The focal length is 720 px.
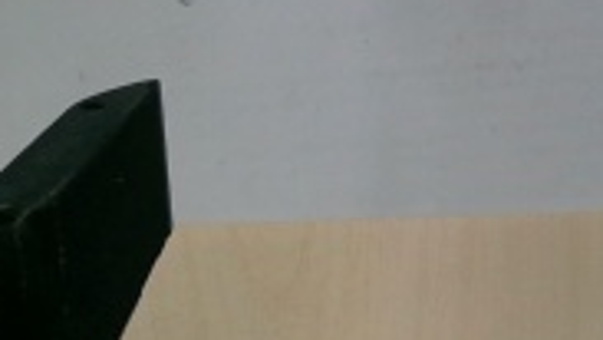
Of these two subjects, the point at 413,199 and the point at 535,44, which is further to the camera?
the point at 413,199

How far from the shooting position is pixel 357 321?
34.0cm

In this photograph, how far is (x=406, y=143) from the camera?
30.5 centimetres

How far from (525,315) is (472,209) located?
6.2 centimetres

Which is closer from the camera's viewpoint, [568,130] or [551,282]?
[568,130]

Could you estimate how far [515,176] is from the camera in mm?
312

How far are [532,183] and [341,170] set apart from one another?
85mm

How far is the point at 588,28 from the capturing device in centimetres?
28.6

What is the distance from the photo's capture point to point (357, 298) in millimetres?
336

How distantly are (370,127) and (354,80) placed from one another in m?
0.02

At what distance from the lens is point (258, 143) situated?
30.5 cm

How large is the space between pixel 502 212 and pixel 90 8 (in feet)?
0.64

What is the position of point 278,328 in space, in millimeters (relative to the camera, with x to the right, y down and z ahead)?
(-10, 72, 341)

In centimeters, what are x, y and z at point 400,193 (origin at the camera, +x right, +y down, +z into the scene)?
(4.4, 1.0, 31.5)

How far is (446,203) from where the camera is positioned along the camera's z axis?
12.46 inches

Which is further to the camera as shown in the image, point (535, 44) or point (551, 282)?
point (551, 282)

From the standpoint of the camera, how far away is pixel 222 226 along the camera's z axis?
0.32 m

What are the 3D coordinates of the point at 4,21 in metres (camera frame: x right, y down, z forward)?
(-0.116, -0.059, 0.285)

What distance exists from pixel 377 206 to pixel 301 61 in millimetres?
74

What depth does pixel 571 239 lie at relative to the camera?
12.78 inches

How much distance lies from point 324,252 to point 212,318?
60 mm
